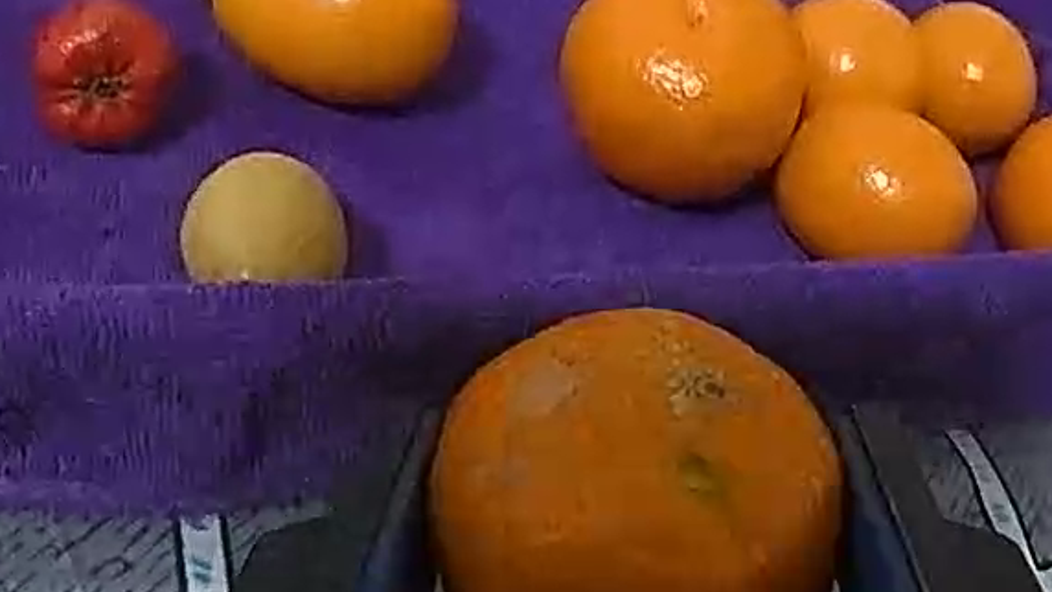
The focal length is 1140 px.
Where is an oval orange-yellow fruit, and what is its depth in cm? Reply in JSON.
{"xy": [335, 8], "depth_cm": 18.3}
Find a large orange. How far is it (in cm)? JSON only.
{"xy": [633, 508], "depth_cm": 9.5}
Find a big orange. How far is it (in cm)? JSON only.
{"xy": [681, 74], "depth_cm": 18.7}
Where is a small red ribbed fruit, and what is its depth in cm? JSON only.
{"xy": [105, 68], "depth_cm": 16.2}
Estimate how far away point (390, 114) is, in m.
0.199
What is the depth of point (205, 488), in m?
0.131
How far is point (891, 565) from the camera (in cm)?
8.9
